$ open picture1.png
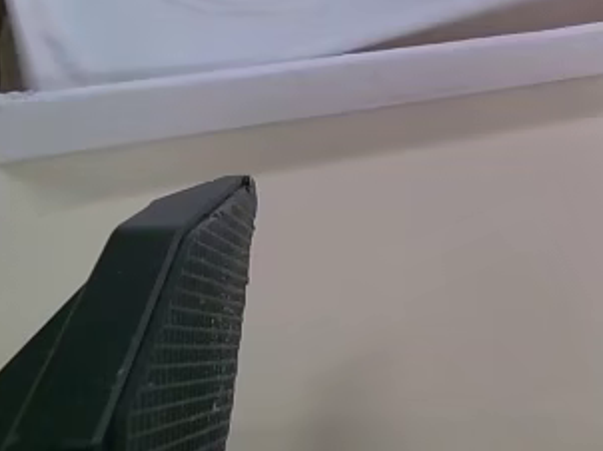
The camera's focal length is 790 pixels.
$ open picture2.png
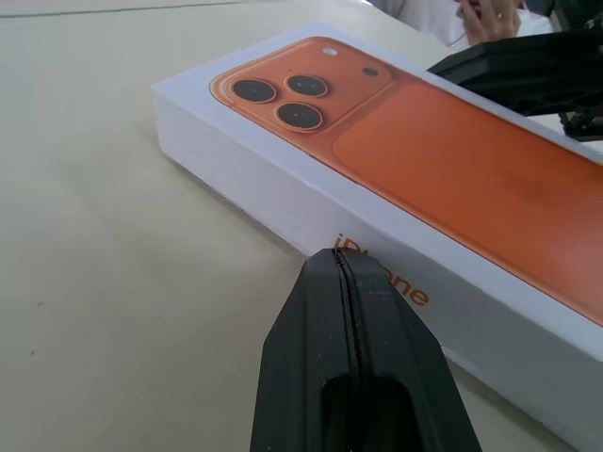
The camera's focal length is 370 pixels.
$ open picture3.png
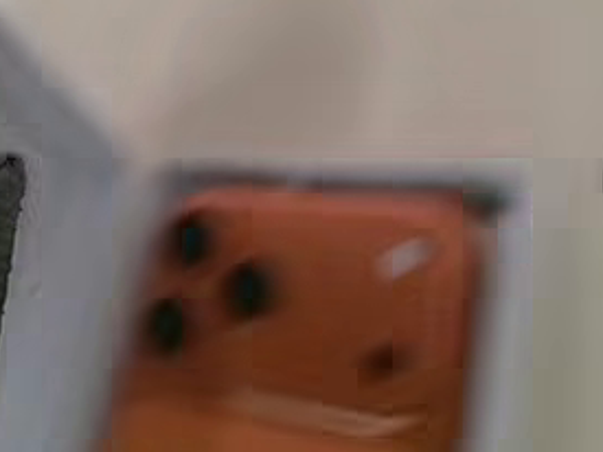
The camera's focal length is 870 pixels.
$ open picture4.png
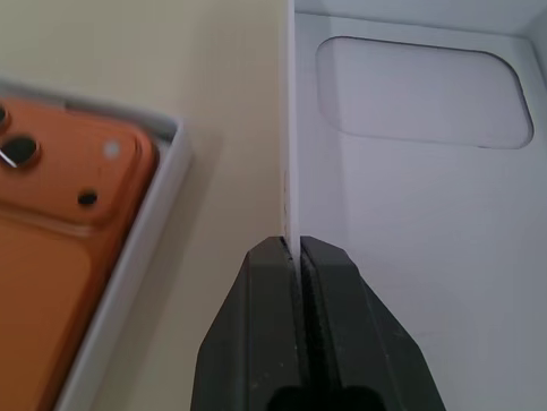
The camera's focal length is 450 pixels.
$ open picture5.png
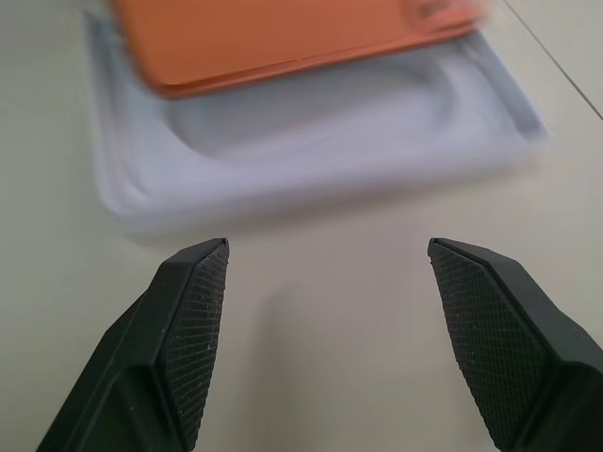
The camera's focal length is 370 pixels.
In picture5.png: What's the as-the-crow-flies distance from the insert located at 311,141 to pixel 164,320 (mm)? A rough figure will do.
About 117 millimetres.

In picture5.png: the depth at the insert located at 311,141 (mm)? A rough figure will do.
About 164 millimetres.

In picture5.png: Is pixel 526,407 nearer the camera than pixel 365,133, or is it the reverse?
Pixel 526,407.

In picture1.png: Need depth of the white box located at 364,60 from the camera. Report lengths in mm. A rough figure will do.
About 160 millimetres.

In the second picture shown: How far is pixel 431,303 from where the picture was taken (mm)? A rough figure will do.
About 95 millimetres.

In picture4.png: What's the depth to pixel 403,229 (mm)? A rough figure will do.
About 124 millimetres.

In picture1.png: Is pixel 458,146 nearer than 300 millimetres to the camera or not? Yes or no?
Yes.

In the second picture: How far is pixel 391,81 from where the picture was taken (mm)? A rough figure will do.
About 148 millimetres.

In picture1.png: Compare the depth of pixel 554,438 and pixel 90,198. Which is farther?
Pixel 90,198.

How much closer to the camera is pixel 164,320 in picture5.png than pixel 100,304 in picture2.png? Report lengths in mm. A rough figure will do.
31 millimetres.

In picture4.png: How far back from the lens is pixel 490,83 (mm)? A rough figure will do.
About 160 millimetres.

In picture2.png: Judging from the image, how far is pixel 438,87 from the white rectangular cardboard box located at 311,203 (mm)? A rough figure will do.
About 88 millimetres.

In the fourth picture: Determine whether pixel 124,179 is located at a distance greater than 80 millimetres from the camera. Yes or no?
Yes.

